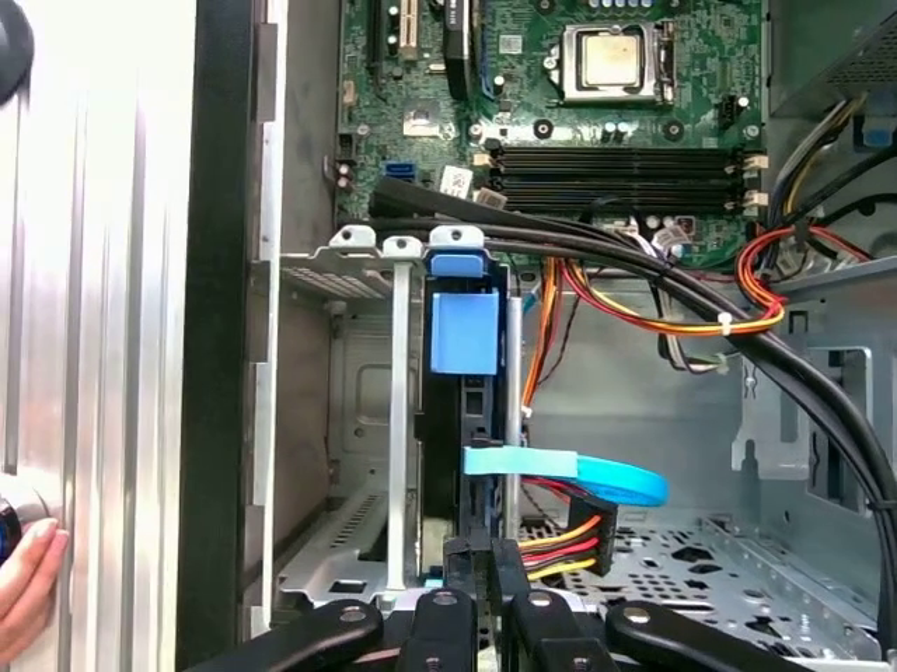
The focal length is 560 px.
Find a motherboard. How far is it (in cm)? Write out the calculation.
Position in the image: (558, 108)
Opposite edges: (339, 134), (763, 134)
Size in the image = 763 − 339 = 424 px
Physical size ≈ 24.6 cm
Depth = focal length × physical size ÷ size in the image = 560 × 24.6 ÷ 424 = 32.5 cm
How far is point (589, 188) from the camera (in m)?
0.317
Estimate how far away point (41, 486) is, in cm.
35.0
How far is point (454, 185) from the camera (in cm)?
25.7
